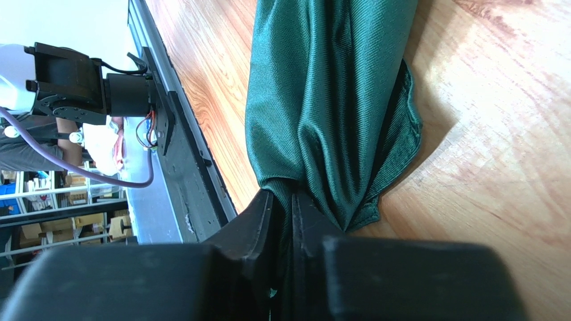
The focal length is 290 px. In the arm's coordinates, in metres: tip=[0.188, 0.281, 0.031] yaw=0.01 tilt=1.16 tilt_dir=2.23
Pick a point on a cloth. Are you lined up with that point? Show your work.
Cloth: at (333, 124)
Going straight down, the gripper lands at: (313, 188)
Offset right in the image ~ 0.037 m
Offset up in the image ~ 0.034 m
Image right, in the arm's axes = (cos(yaw), sin(yaw)) = (cos(0.01), sin(0.01)) = (1.000, 0.010)
Image up, in the arm's axes = (-sin(yaw), cos(yaw)) = (-0.010, 1.000)
Move = offset right * image right + offset up * image up = 0.037 * (1.000, 0.010) + 0.034 * (-0.010, 1.000) = (0.037, 0.034) m
Goal = tip + move = (0.188, 0.281) + (0.037, 0.034) = (0.225, 0.315) m
Distance to move = sqrt(0.037**2 + 0.034**2) = 0.050 m
Lined up (within 0.02 m)? 0.050 >= 0.02, so no
